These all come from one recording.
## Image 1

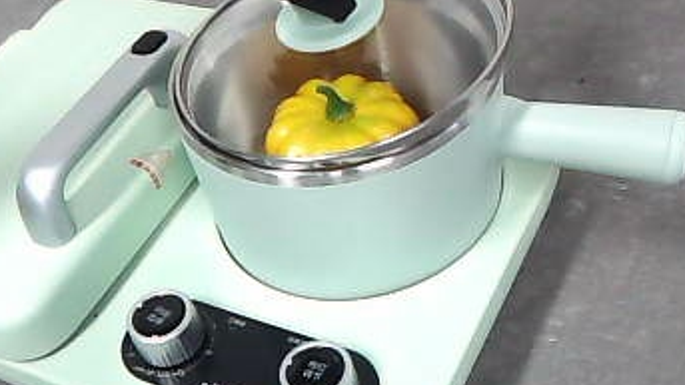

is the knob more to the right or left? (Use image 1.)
Left.

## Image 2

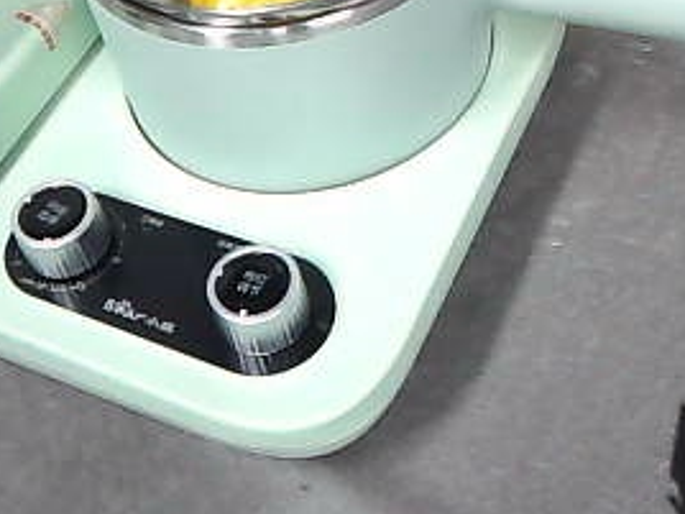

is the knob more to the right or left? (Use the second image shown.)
Left.

